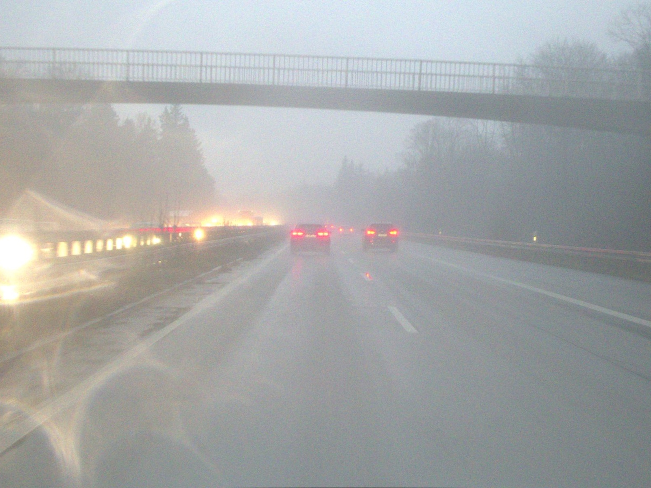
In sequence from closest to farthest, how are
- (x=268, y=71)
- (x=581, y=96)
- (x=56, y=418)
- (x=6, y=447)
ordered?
(x=6, y=447) → (x=56, y=418) → (x=581, y=96) → (x=268, y=71)

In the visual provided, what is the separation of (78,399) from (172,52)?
30.7 meters

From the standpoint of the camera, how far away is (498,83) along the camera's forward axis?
42.1 m

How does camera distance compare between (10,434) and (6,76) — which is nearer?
(10,434)

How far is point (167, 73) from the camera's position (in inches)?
1667

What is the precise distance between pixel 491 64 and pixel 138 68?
10.7 m

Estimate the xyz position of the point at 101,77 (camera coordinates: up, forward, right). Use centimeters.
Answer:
(501, 4237, -678)

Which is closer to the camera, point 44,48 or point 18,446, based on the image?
point 18,446

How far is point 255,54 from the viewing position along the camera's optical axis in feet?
138

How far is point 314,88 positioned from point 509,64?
5958 mm

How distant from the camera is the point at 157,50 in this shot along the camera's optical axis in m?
42.4

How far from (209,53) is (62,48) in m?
4.43

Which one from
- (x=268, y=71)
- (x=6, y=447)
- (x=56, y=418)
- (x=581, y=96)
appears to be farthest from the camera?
(x=268, y=71)

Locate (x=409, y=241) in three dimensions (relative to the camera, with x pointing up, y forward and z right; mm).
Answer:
(119, 75979, 4609)

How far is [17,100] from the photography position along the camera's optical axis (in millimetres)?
43494

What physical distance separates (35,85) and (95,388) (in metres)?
31.3

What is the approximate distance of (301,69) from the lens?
150ft

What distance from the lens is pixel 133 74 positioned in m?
42.4

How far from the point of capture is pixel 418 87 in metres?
42.1

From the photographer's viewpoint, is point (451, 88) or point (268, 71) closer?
point (451, 88)

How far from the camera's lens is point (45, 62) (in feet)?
138

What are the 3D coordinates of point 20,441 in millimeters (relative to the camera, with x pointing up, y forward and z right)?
(-1359, 9694, -2115)

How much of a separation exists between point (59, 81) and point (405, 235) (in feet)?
119
